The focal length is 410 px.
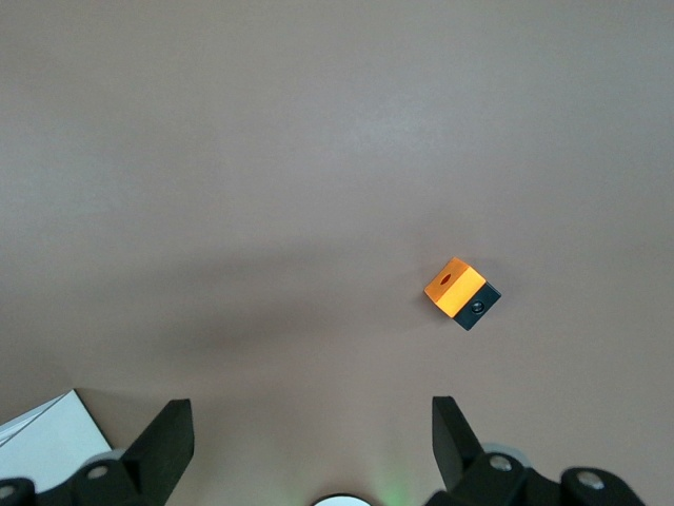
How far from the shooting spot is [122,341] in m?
0.645

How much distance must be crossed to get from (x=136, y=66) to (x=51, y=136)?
6.39 inches

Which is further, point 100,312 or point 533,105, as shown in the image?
point 100,312

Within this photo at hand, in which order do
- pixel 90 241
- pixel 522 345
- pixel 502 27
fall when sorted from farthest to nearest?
pixel 522 345 > pixel 90 241 > pixel 502 27

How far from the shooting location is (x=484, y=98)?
1.945 feet

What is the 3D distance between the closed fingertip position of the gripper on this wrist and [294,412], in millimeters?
555

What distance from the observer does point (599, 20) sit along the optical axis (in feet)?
1.888

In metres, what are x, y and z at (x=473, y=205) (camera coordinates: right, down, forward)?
(0.204, -0.076, 0.621)

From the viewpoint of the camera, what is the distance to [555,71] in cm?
58.7

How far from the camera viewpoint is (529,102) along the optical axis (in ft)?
1.952

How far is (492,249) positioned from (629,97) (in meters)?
0.296

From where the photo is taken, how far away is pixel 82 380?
654 millimetres

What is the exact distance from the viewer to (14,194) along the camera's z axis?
0.600 metres

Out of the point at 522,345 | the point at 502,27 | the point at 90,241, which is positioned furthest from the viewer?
the point at 522,345

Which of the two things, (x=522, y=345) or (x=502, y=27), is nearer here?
(x=502, y=27)

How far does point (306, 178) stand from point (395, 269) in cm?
19.4

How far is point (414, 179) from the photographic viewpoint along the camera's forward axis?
61.2 cm

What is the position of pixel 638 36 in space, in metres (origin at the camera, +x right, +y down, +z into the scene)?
(0.429, -0.313, 0.581)

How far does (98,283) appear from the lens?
627 millimetres

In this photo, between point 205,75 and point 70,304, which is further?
point 70,304

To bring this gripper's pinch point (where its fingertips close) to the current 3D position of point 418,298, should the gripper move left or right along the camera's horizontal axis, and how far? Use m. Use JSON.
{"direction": "right", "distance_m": 0.136}

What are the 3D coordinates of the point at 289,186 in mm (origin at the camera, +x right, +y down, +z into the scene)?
(-76, -102, 610)

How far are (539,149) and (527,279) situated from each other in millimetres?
202

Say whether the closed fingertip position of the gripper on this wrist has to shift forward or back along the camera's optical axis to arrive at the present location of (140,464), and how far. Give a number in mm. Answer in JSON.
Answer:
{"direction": "back", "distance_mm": 50}

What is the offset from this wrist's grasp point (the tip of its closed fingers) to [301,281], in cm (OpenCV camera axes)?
(-4.8, -1.7, 47.2)

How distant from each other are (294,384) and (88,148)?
0.476 m

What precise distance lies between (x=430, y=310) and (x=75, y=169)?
57.9 centimetres
